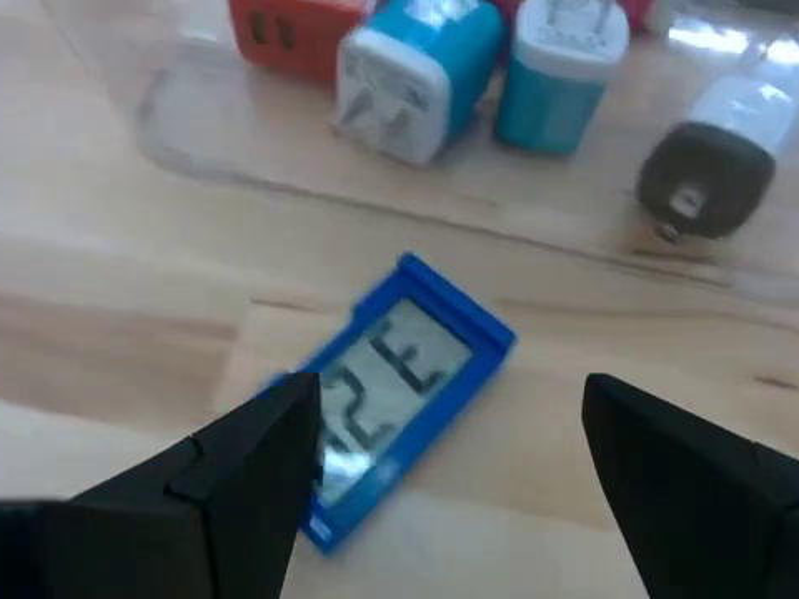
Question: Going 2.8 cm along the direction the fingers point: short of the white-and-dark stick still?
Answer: Yes.

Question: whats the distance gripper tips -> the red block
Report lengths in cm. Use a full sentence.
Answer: The separation between the fingertips and the red block measures 12.3 cm.

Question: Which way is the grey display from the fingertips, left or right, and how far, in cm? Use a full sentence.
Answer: With respect to the gripper tips, the lateral displacement of the grey display is 1.1 cm to the left.

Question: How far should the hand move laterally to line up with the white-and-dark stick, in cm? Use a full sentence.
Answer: The TCP must translate sideways to align with the white-and-dark stick, by 6.7 cm to the right.

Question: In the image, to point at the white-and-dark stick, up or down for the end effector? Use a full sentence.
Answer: In this camera frame, the fingers aim at the white-and-dark stick once they move up.

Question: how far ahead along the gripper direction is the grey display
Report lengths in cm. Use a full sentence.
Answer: In the pointing direction, the distance still to close between the jaws and the grey display is 1.1 cm.

